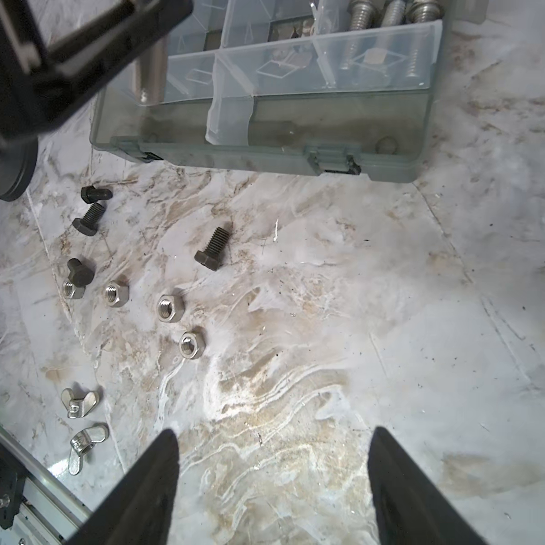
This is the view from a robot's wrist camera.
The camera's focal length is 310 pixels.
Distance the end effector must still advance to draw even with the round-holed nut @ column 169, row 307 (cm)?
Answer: About 18.6 centimetres
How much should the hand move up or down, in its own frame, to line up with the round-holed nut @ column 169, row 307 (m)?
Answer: Down by 0.074 metres
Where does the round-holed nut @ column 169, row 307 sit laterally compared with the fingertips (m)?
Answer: Left by 0.103 metres
